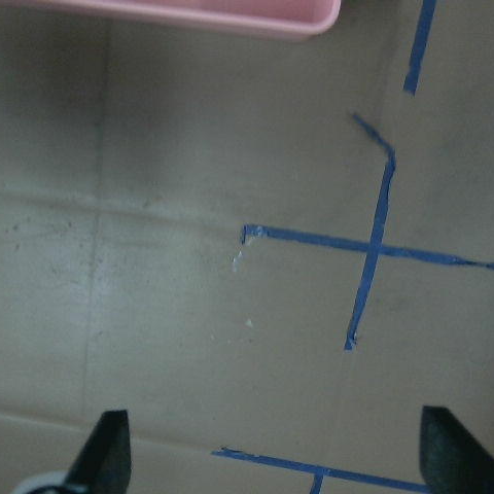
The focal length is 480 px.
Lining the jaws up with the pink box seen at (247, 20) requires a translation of 0 inches left and 7 inches up.
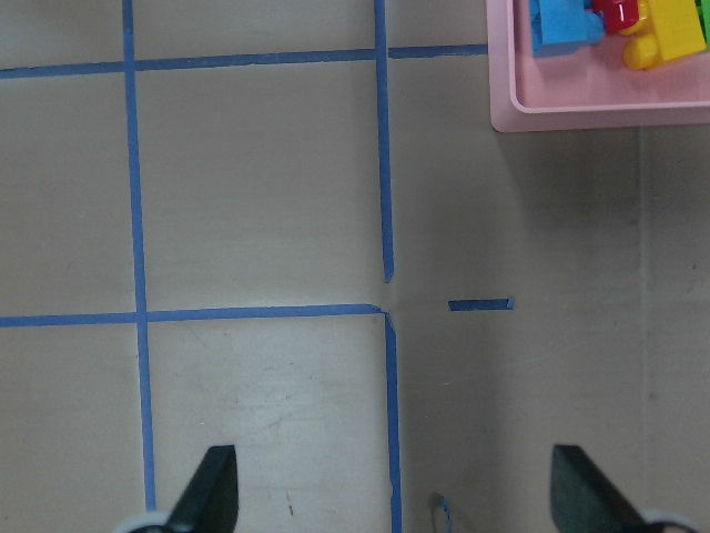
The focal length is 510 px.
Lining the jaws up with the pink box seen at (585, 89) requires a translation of 8 inches right and 7 inches up.
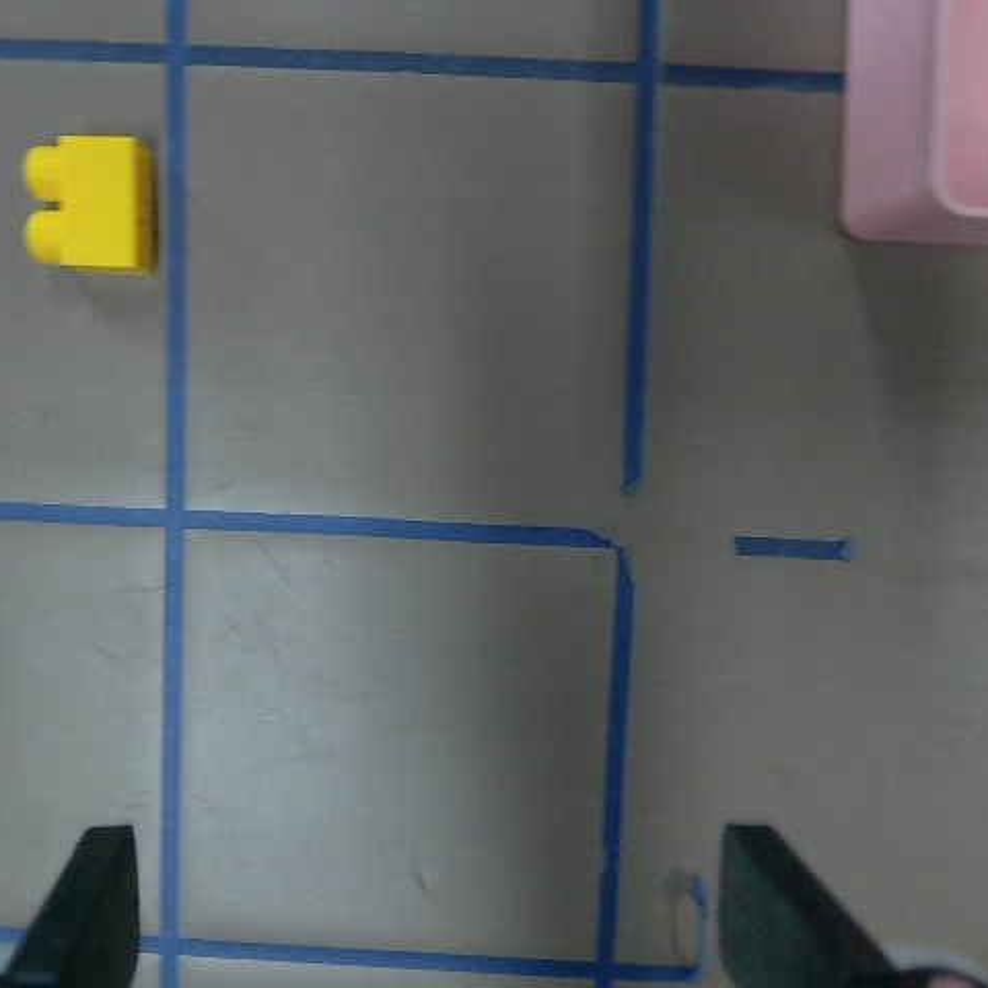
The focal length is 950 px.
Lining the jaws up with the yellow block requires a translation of 6 inches left and 7 inches up.
